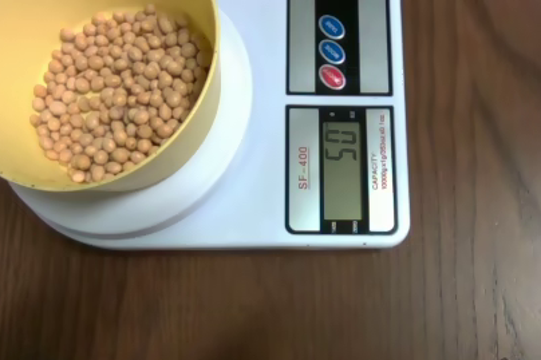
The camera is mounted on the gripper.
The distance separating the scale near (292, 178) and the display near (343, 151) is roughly 2.9 centimeters.
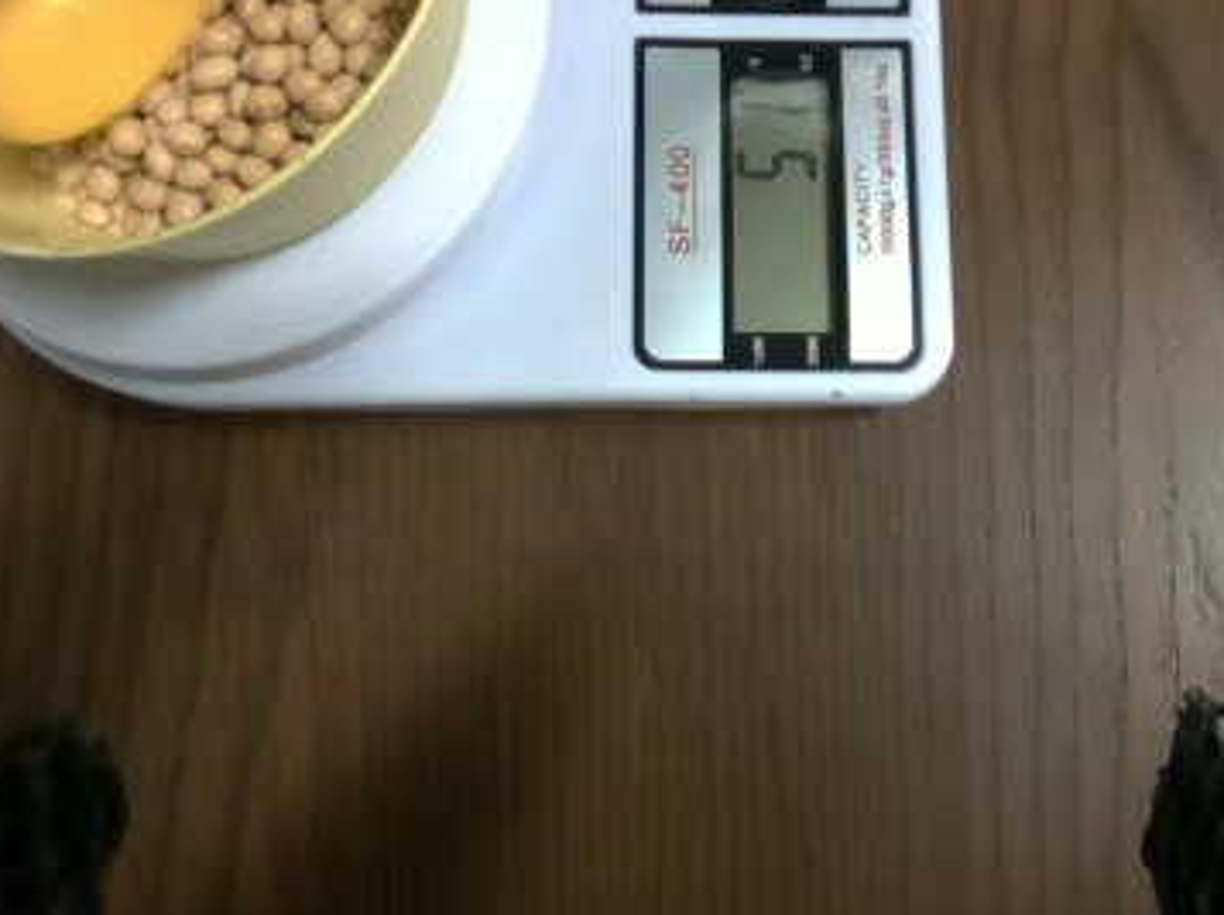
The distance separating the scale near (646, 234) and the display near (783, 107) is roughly 3.8 centimeters.
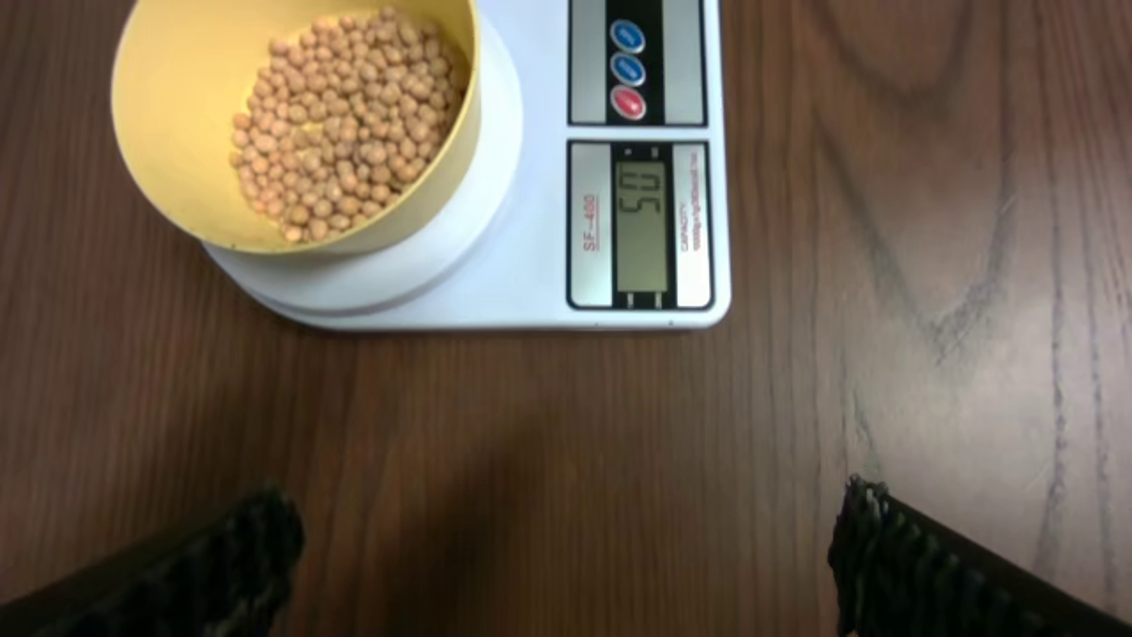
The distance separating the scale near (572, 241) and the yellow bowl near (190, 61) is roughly 14.6 centimeters.
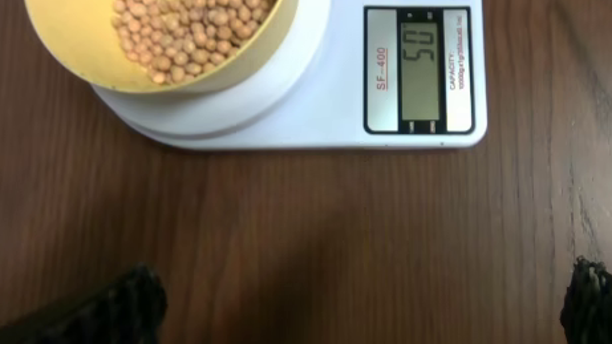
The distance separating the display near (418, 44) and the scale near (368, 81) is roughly 3.2 centimeters.
